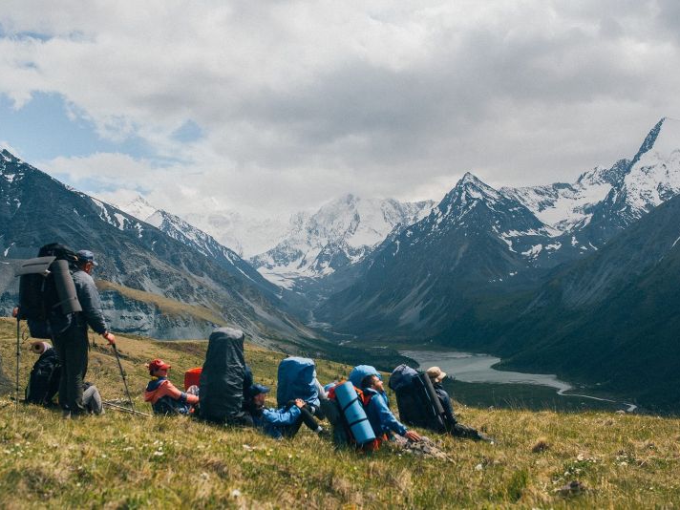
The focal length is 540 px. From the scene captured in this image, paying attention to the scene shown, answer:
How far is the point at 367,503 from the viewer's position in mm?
8282

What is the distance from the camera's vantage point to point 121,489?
7.42m

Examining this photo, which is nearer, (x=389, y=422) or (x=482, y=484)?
(x=482, y=484)

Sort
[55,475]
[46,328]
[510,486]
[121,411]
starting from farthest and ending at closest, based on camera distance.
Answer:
[121,411] → [46,328] → [510,486] → [55,475]

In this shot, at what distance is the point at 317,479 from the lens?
29.5ft

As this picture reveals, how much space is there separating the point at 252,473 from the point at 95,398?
6977mm

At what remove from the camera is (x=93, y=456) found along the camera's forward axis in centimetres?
863

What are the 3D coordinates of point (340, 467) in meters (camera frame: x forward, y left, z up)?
(9.98, -0.01, -3.92)

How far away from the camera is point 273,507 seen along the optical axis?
745cm

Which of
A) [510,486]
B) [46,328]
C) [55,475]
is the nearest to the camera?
[55,475]

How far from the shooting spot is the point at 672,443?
14372mm

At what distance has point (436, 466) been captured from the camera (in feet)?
36.7

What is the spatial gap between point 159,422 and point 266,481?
528 cm

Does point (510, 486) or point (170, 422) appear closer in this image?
point (510, 486)

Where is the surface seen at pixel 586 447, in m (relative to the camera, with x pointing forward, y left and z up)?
(14.31, -6.58, -5.13)

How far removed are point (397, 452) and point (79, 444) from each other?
6509mm

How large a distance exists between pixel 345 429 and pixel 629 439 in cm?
858

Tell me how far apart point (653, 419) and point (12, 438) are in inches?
823

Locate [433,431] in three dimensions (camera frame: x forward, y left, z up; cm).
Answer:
(1554, -268, -508)

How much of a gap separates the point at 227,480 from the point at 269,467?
3.31 ft

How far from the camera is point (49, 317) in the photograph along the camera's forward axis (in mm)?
12487

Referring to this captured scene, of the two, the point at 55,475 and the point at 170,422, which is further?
the point at 170,422

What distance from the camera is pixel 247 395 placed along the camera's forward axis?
47.3ft
